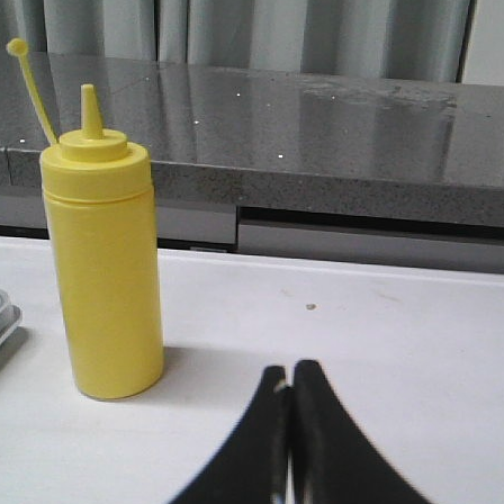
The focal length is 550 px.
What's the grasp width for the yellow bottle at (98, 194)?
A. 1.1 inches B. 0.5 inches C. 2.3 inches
C. 2.3 inches
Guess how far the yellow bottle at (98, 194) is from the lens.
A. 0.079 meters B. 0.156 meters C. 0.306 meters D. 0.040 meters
C. 0.306 meters
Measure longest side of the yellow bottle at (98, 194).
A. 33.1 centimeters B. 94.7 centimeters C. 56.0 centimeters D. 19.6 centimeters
D. 19.6 centimeters
